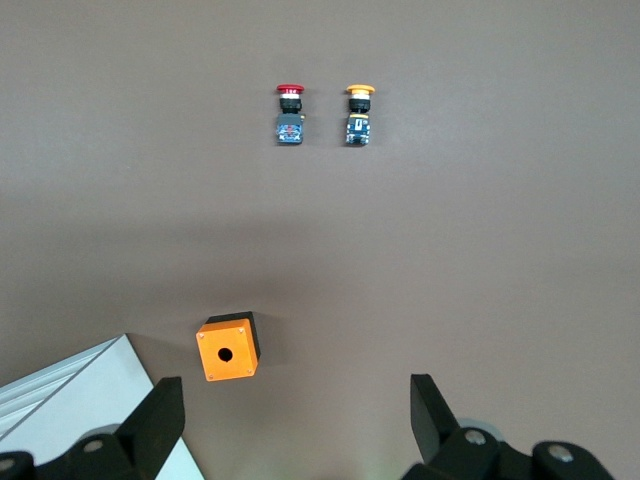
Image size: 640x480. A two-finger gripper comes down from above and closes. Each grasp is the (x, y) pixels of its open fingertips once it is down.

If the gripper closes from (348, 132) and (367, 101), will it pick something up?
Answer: No

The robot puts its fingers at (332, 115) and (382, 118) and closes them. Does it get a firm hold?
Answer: Yes

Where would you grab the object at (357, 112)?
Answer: [[340, 116], [375, 117]]

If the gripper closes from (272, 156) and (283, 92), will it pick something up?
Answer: No

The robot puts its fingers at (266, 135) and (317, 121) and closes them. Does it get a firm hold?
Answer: Yes

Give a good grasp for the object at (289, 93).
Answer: [[272, 116], [310, 116]]

